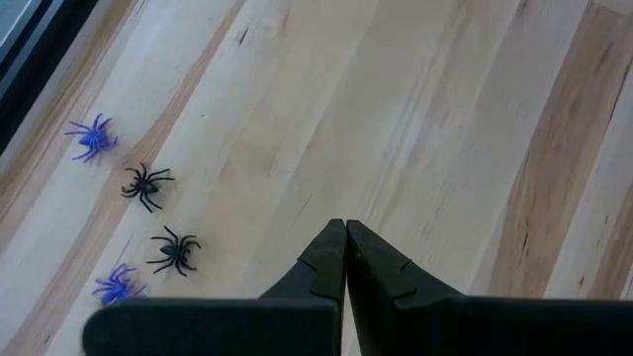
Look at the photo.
Depth of pixel x=431, y=41 from the viewer?
(a) 15.9in
(b) 28.5in
(c) 8.9in
(d) 51.2in
Answer: c
Depth of pixel x=289, y=102 from the viewer?
(a) 8.6in
(b) 4.0in
(c) 18.8in
Answer: a
Depth of pixel x=383, y=162 from the viewer?
(a) 5.9in
(b) 8.4in
Answer: b
Depth of pixel x=491, y=161 from the viewer?
(a) 8.4in
(b) 2.4in
(c) 4.5in
(d) 15.6in
Answer: a
Depth of pixel x=313, y=52 from the viewer?
(a) 12.5in
(b) 8.8in
Answer: b
